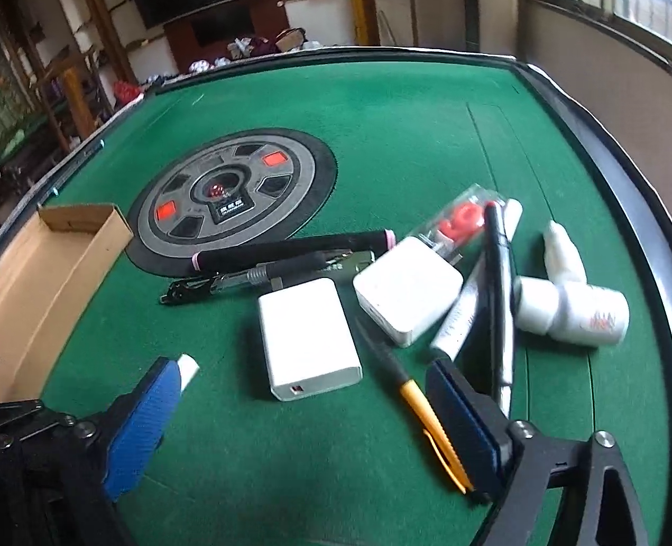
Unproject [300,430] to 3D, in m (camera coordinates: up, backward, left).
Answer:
(-0.083, -0.156, 0.017)

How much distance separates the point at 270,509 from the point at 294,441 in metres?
0.04

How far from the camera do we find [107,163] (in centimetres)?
41.0

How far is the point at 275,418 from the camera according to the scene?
0.530 feet

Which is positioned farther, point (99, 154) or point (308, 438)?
point (99, 154)

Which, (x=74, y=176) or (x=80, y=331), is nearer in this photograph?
(x=80, y=331)

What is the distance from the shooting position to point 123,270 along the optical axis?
247 millimetres

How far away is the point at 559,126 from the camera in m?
0.32

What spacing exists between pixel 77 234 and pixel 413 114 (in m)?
0.42

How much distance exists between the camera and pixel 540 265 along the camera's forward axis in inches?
7.88

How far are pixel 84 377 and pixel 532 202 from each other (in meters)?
0.39

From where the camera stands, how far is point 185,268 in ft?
0.78

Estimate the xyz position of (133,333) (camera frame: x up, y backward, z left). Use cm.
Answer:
(-4.6, -20.4, 14.8)

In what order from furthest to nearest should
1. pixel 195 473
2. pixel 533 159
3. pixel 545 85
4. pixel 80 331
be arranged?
pixel 545 85
pixel 533 159
pixel 80 331
pixel 195 473

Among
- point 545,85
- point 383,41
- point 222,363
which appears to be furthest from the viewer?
point 383,41

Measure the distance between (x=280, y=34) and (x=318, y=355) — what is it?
2.45 metres

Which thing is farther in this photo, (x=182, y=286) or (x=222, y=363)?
(x=182, y=286)

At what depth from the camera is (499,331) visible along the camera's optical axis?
15.4 centimetres

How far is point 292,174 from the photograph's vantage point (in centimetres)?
29.6

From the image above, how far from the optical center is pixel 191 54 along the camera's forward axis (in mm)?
2054

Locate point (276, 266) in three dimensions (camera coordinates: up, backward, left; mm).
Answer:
(4, -196, 36)

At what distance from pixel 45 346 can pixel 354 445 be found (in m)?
0.25

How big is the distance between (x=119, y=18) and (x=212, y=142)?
116.01 inches
